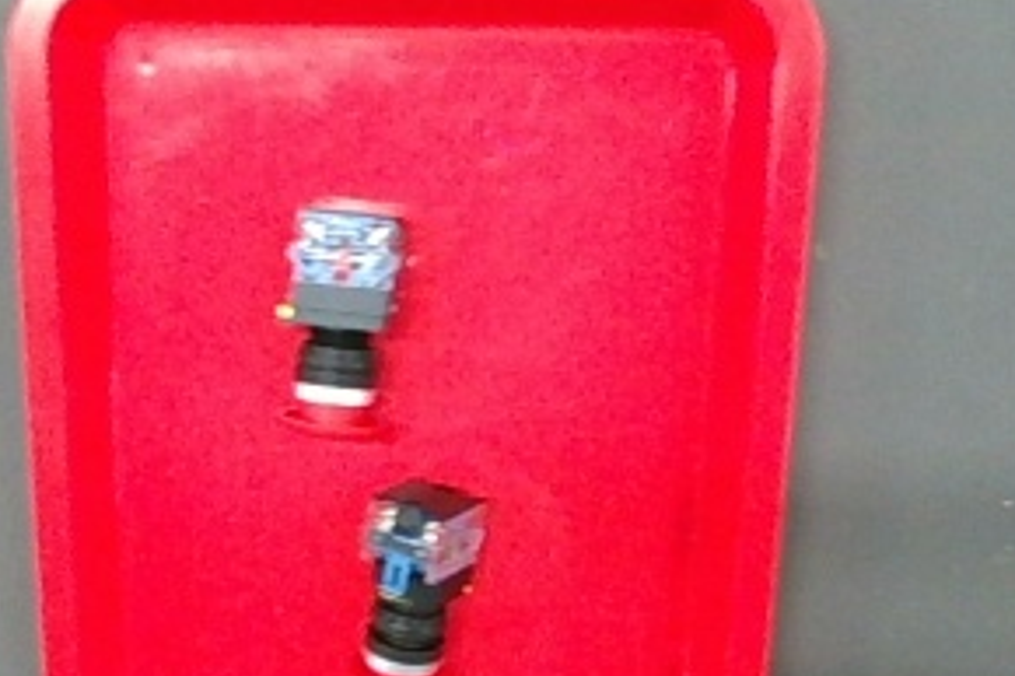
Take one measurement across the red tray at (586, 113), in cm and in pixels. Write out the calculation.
True span ≈ 26.6 cm
Edge pixels: (30, 410), (789, 416)
Span in the image = √((789 - 30)² + (416 - 410)²) = 759 px
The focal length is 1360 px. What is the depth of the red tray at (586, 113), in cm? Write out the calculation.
Depth = focal length · true span / span in the image = 1360 · 26.6 / 759 = 47.7 cm
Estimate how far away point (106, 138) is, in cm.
47.9
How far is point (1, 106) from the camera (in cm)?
48.0
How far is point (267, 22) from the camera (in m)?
0.462
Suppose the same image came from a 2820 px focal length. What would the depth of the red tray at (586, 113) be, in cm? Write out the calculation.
Depth = focal length · true span / span in the image = 2820 · 26.6 / 759 = 98.8 cm
